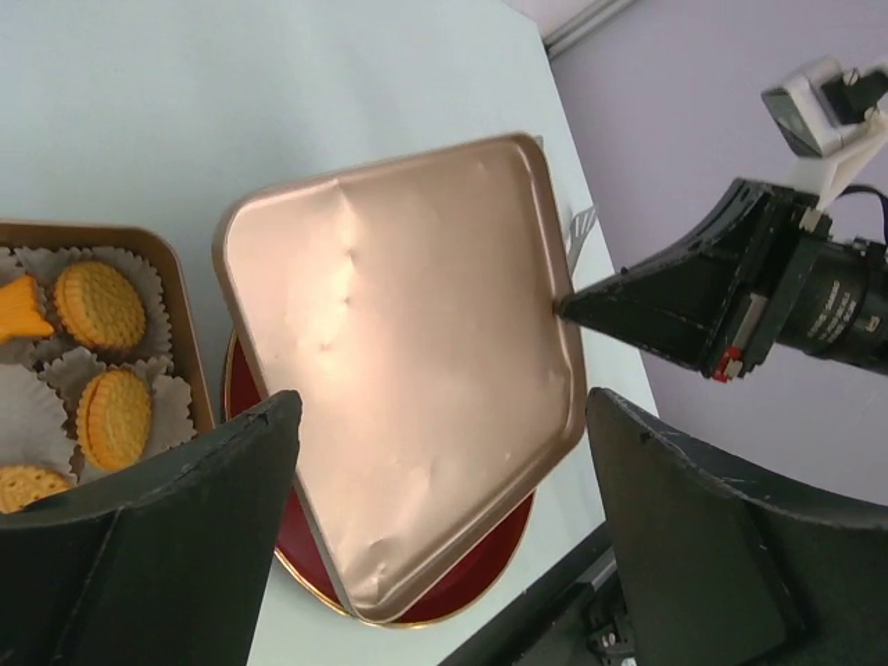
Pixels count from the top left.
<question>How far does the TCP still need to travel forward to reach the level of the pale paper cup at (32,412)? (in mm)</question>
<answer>The pale paper cup at (32,412) is 47 millimeters ahead.</answer>
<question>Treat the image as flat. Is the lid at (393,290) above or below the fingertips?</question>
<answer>In the image, the lid at (393,290) is above the fingertips.</answer>
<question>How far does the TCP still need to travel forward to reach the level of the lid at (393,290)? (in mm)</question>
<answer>The lid at (393,290) is 92 millimeters ahead.</answer>
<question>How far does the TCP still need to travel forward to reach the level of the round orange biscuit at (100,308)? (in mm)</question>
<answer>The round orange biscuit at (100,308) is 96 millimeters ahead.</answer>
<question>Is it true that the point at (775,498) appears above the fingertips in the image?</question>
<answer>No.</answer>
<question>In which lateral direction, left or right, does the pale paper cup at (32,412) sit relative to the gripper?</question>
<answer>My answer: left.</answer>
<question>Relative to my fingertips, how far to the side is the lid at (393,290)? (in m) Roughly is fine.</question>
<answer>Something like 0.02 meters left.</answer>
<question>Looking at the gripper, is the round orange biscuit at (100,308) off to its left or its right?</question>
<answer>Left, as far as I can tell.</answer>
